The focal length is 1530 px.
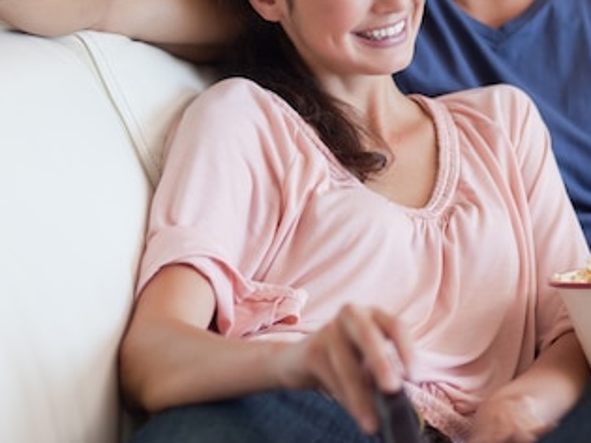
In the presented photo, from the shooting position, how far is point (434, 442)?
149cm

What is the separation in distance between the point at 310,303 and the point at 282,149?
17 centimetres

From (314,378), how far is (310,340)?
0.12ft

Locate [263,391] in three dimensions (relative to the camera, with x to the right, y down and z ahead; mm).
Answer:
(-27, 146, 1317)

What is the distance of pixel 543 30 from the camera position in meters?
1.90

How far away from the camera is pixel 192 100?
1755mm

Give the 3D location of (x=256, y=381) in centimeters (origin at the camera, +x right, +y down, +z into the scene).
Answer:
(-3, 14, 129)

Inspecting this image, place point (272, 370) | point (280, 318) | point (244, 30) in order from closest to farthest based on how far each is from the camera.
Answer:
point (272, 370), point (280, 318), point (244, 30)

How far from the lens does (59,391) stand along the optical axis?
1.38 metres

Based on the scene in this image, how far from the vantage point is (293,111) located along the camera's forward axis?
1624 millimetres

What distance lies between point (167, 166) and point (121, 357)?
22cm

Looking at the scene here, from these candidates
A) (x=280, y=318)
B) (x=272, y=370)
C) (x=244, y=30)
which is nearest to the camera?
(x=272, y=370)

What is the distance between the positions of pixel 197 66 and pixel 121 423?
53 centimetres

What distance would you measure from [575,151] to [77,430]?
2.50 ft

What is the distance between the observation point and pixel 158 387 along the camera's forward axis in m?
1.37

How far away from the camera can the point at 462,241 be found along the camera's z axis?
5.19 feet

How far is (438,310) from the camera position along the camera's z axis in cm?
157

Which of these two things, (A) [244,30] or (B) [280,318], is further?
(A) [244,30]

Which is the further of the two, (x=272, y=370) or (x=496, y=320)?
(x=496, y=320)

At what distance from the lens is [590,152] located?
1850 mm

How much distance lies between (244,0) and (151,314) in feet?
1.51

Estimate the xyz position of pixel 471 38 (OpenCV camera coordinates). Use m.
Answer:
(0.22, -0.23, 1.87)

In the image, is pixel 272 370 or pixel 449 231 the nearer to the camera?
pixel 272 370
